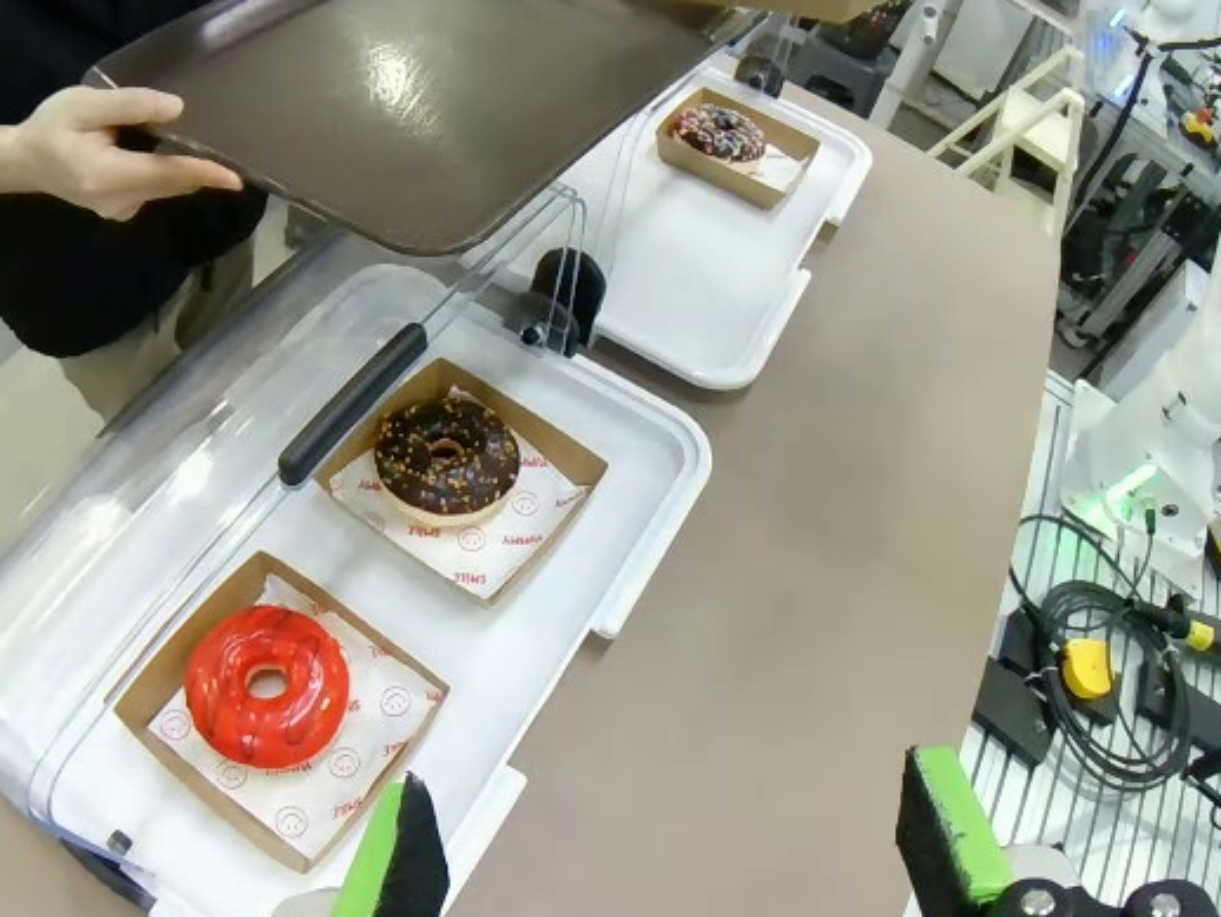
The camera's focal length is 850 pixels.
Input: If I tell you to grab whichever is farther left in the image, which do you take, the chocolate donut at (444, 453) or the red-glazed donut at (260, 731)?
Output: The red-glazed donut.
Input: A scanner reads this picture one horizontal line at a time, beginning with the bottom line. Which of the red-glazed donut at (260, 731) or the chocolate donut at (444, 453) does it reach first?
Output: The red-glazed donut.
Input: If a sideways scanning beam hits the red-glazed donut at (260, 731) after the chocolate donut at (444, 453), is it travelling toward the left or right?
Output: Left.
